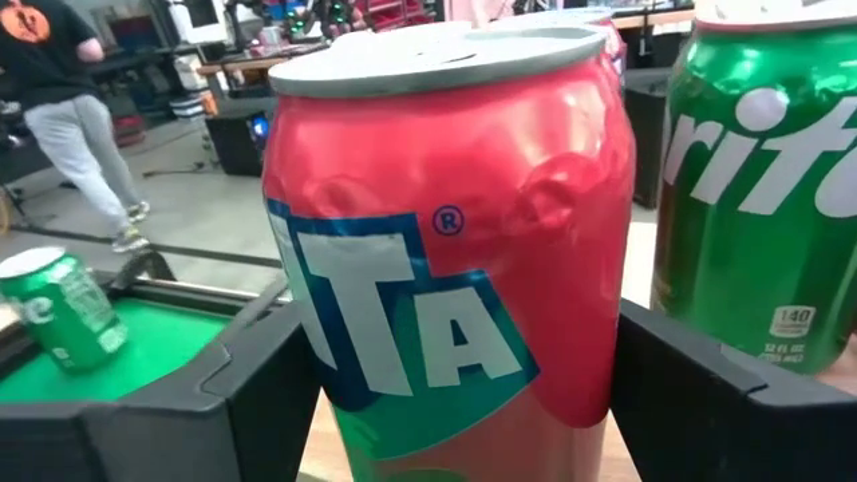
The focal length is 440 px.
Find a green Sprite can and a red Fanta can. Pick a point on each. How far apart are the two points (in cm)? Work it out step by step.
Green Sprite can: at (769, 188), depth: about 11.9 cm
Red Fanta can: at (449, 241), depth: about 5.7 cm
Gap in the image plane: about 9.3 cm
Depth gap = 11.9 - 5.7 = 6.2 cm
Total distance = sqrt(gap in the image plane^2 + depth gap^2) = sqrt(9.3^2 + 6.2^2) = 11.2 cm
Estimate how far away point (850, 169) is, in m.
0.110
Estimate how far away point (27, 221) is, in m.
3.212
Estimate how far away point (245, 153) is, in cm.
326.4
